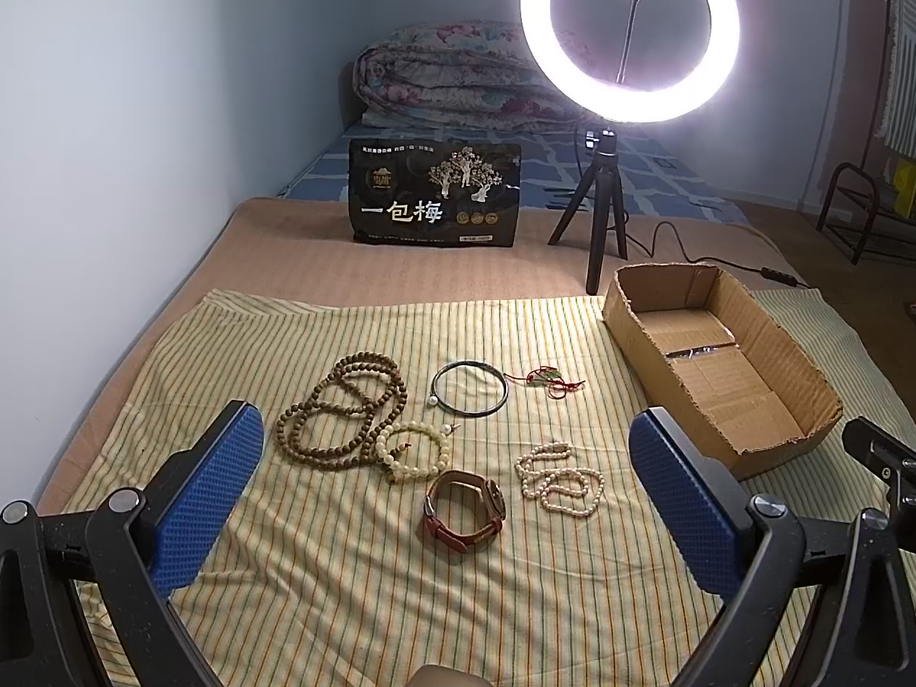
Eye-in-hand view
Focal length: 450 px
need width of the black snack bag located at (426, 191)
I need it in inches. About 5.6 inches.
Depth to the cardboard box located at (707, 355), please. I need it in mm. It's 426 millimeters away.
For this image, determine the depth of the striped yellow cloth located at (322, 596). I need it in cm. Its depth is about 23.3 centimeters.
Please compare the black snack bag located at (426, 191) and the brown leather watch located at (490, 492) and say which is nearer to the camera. The brown leather watch sits closer.
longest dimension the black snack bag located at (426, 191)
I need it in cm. Roughly 23.1 centimeters.
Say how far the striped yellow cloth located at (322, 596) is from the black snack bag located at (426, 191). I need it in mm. Looks like 493 millimeters.
